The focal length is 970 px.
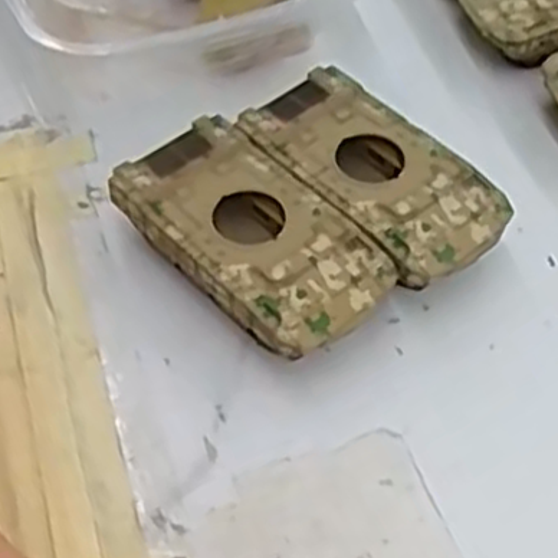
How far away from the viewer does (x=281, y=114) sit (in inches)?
14.08

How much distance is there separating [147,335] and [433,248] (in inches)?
3.93

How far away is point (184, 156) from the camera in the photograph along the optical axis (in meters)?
0.344

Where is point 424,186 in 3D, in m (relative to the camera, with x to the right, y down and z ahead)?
(0.050, -0.032, 0.338)

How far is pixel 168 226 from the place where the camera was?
0.323 meters

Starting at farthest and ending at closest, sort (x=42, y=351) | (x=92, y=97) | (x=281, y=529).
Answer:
(x=92, y=97) > (x=42, y=351) > (x=281, y=529)

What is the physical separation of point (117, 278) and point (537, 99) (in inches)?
7.41

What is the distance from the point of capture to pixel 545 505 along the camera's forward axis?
0.970 feet

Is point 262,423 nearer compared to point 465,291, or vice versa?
point 262,423

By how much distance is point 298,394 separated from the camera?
12.31 inches

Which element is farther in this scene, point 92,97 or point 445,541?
point 92,97

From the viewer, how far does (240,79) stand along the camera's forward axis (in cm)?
40.8

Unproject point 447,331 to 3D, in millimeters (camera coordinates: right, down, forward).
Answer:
(57, 18, 331)

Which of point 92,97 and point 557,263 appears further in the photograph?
point 92,97

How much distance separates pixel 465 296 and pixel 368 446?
2.76 inches

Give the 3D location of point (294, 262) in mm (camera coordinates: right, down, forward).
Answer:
(5, -5, 316)

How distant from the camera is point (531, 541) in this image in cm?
28.8

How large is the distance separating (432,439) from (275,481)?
2.04 inches

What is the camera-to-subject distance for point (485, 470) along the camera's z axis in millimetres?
301

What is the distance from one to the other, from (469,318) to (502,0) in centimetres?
15.2

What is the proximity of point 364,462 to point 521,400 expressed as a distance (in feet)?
0.191

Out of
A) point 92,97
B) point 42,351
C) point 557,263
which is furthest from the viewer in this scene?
point 92,97

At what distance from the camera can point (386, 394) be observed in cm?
31.4
